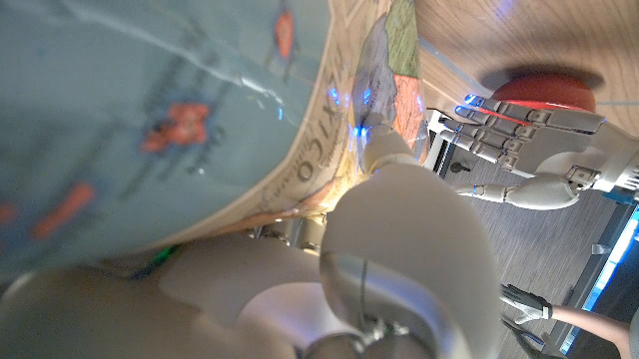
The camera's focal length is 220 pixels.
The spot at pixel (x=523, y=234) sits 1.45 m from the camera.
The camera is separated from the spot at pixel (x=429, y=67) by 0.45 m.
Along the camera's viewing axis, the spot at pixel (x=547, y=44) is 0.29 m out.
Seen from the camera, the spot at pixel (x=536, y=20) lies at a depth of 0.26 m.
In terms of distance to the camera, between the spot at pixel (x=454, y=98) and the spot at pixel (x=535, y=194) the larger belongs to the spot at pixel (x=454, y=98).
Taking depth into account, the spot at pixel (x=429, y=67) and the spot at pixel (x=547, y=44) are 0.18 m apart.
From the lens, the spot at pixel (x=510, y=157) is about 0.34 m away.
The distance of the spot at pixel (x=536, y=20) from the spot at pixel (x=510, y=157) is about 0.16 m.
